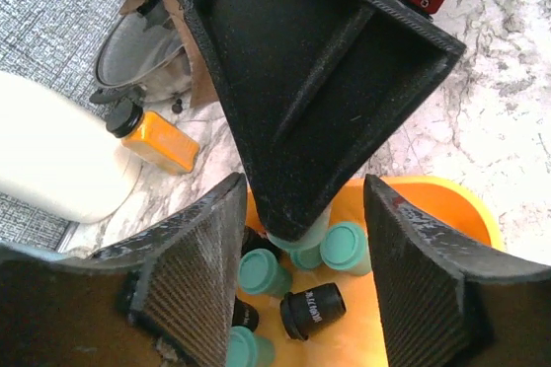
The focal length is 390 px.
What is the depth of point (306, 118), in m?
0.105
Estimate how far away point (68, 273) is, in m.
0.042
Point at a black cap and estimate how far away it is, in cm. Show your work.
Pixel: (125, 116)
Endpoints: (113, 133), (135, 104)
Apparent size = √((135 - 113)² + (133 - 104)²) = 36 px
Real size ≈ 3.9 cm
Depth = focal length · real size / apparent size = 390 · 3.9 / 36 = 42.2 cm
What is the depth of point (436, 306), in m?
0.060
